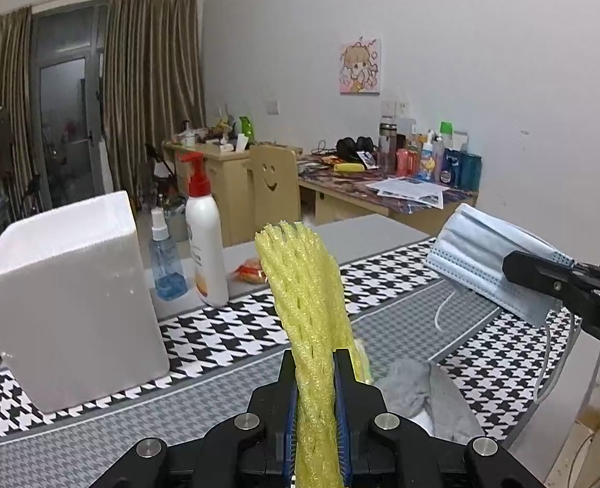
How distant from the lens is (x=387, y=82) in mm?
1405

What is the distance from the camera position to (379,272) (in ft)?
1.668

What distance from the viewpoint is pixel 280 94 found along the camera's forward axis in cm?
217.9

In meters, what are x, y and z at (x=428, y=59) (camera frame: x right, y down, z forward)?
(0.556, -0.842, 1.179)

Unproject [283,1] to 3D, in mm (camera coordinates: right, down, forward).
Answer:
(-148, -1812, 1880)

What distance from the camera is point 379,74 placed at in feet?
4.680

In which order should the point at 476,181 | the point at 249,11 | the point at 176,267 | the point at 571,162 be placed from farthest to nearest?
the point at 249,11, the point at 476,181, the point at 571,162, the point at 176,267

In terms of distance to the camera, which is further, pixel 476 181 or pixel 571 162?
pixel 476 181

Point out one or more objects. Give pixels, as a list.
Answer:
- yellow foam net (307, 320)
- table (51, 440)

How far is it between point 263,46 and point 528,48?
200.5 cm

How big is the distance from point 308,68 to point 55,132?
118.13 inches

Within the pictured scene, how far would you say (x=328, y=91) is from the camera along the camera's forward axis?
176.5cm

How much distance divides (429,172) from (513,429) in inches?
44.90

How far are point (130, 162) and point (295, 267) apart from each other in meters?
3.799

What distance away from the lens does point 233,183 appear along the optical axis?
1.886 meters

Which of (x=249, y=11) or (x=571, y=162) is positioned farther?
(x=249, y=11)

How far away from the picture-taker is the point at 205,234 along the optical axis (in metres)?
0.377

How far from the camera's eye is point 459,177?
45.69 inches
